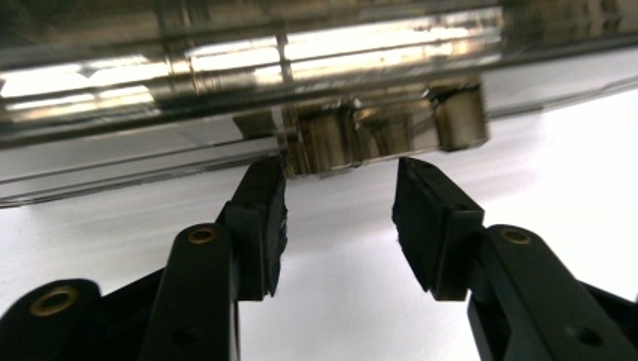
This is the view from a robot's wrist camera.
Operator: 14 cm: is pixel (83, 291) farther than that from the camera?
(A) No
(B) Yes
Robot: (A)
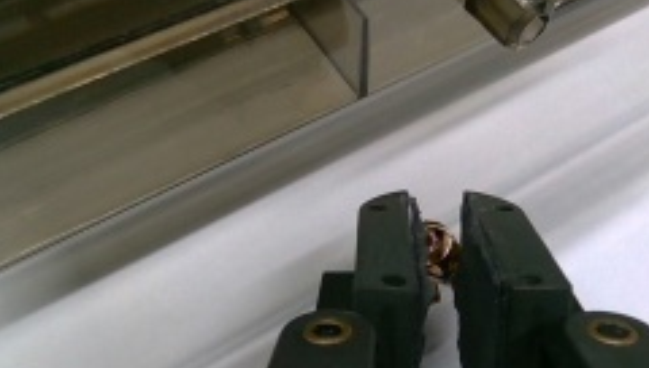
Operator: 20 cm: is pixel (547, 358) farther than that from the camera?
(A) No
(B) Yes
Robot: (A)
